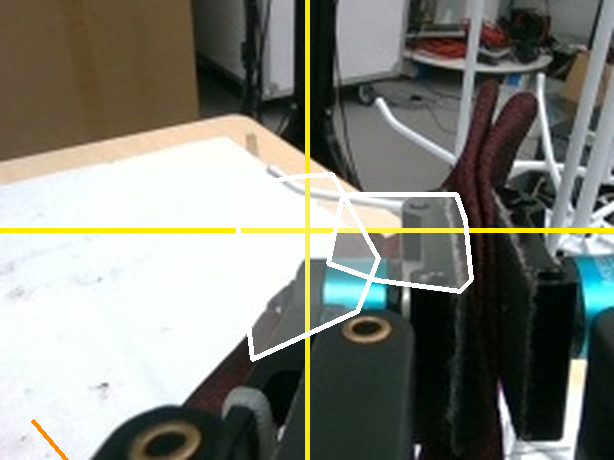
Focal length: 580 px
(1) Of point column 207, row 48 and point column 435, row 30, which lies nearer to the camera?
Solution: Point column 207, row 48
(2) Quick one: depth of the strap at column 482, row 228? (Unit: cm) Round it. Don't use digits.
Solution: Ten centimetres
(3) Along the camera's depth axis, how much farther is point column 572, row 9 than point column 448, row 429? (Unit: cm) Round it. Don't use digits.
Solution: Two hundred ninety-four centimetres
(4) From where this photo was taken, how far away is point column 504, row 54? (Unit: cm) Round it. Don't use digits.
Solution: Two hundred eighty-two centimetres
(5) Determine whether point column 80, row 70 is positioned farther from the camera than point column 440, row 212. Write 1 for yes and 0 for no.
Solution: 1
